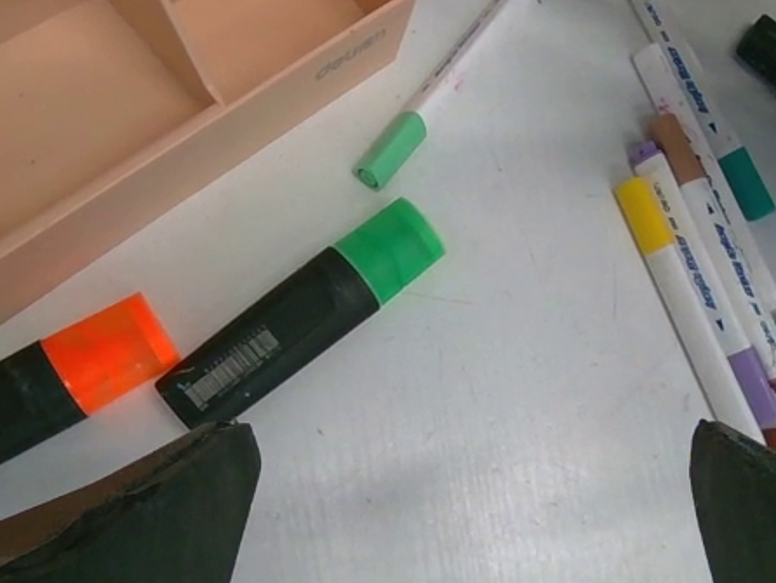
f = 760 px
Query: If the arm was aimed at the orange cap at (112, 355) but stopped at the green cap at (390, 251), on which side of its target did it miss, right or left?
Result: right
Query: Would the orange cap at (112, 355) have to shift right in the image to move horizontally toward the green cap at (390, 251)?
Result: yes
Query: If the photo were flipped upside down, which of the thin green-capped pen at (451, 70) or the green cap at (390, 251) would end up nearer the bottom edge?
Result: the thin green-capped pen
